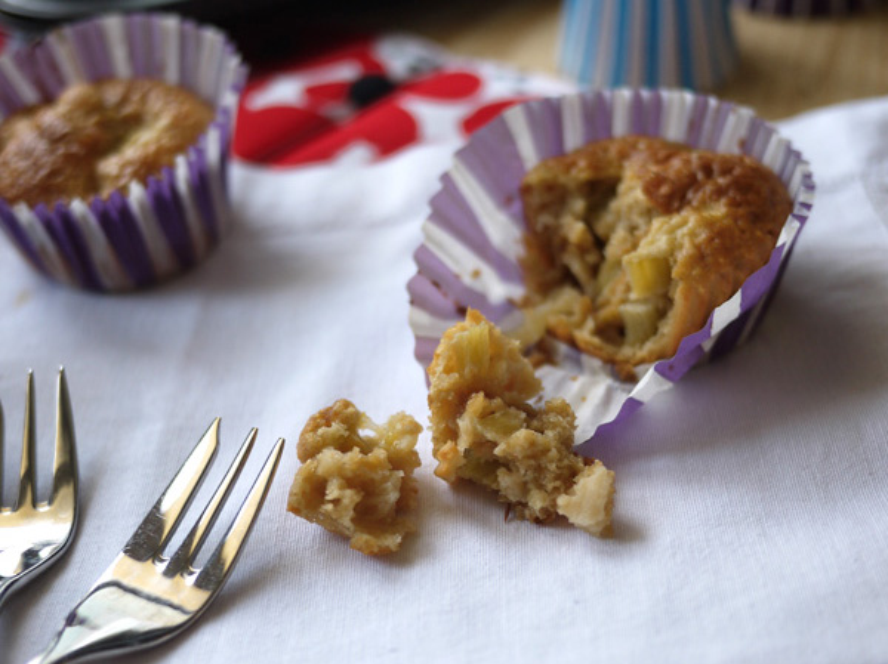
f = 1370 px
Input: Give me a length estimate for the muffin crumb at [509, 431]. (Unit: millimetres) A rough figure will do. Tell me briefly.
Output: Roughly 38 millimetres at its longest.
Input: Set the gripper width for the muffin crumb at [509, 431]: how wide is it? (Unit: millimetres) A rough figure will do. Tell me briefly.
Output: Just about 21 millimetres.
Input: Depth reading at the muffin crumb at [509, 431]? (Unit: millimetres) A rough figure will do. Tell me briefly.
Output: 208 millimetres from the camera.
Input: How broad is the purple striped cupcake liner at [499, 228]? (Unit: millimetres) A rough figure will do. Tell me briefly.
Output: Best guess: 74 millimetres.
